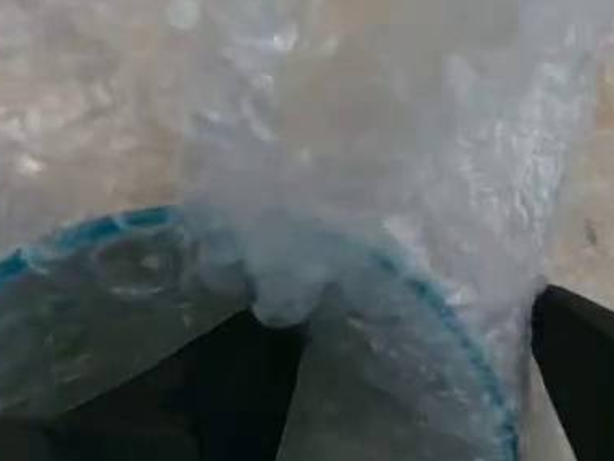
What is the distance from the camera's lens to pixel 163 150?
0.161 meters

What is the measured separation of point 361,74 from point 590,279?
0.107 metres

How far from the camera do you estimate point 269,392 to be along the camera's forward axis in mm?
84

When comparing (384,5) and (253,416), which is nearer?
(253,416)

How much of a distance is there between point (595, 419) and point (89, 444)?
0.073m

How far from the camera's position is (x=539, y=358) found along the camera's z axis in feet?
0.319

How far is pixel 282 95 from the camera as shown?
15.7 cm

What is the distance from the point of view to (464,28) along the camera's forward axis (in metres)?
0.155

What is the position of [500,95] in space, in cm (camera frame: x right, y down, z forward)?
(6.1, -4.2, 15.8)

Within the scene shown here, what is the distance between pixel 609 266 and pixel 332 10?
12.8 cm

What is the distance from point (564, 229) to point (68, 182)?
0.518 feet

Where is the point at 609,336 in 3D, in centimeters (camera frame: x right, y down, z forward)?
(4.6, 1.6, 7.5)

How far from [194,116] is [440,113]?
74mm

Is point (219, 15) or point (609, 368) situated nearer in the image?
point (609, 368)

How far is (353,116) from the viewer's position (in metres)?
0.157

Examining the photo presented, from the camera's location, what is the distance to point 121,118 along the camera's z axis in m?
0.160

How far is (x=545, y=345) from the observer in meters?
0.095

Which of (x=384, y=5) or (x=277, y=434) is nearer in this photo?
(x=277, y=434)

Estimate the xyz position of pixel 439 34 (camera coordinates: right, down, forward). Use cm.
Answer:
(4.1, -6.0, 15.5)

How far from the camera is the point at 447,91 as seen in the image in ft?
0.512

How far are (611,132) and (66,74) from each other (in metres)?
0.172
